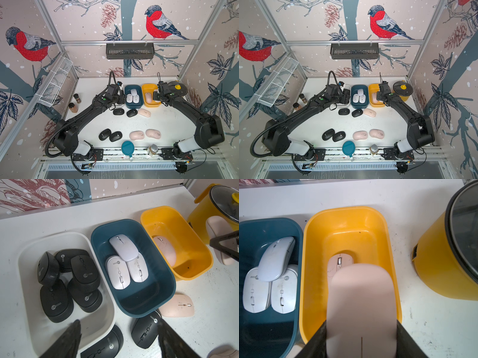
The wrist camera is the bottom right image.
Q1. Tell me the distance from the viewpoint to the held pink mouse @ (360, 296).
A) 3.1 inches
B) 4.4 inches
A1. A)

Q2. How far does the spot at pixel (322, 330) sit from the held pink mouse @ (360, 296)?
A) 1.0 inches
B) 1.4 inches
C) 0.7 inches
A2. B)

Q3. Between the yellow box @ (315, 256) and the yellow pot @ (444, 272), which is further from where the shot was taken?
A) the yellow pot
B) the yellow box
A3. B)

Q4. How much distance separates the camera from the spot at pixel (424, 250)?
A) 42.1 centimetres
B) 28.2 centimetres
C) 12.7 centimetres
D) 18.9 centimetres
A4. D)

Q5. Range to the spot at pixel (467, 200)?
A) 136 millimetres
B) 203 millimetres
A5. A)

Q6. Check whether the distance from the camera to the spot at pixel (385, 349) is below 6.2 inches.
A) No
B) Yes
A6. B)

